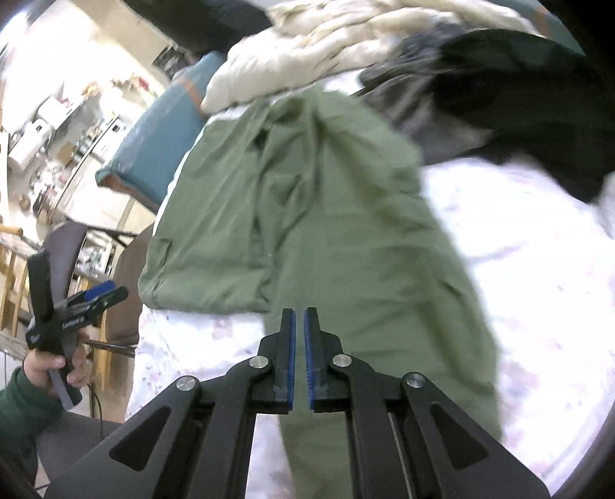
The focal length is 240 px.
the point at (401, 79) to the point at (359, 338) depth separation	5.8 centimeters
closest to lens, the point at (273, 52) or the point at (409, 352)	The point at (409, 352)
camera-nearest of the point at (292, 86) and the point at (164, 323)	The point at (164, 323)
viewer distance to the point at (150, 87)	201.6 centimeters
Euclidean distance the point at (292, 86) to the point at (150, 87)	290.4 centimeters
